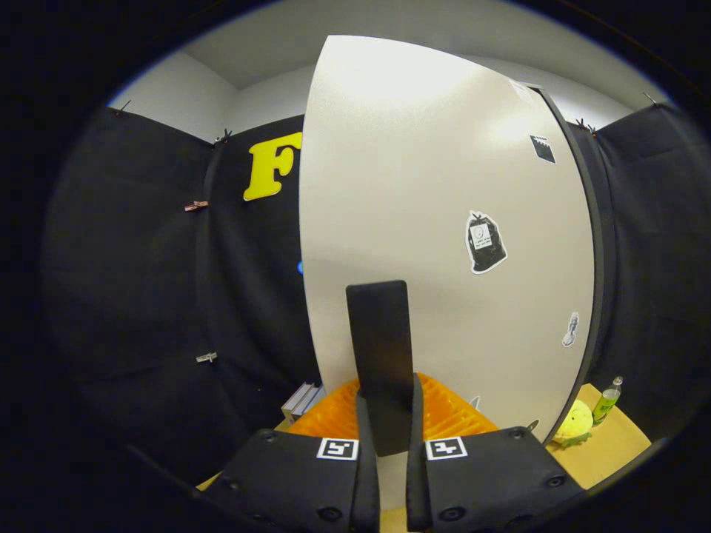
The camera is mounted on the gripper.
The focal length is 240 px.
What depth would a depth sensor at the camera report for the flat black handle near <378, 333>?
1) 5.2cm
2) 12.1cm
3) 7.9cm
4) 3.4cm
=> 2)
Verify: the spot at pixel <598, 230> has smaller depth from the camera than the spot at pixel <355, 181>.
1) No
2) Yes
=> 1)
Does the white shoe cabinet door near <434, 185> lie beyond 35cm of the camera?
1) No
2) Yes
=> 1)
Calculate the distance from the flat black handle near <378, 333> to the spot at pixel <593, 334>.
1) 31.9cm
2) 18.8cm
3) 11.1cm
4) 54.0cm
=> 1)
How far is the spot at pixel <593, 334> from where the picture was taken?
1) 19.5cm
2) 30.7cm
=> 1)
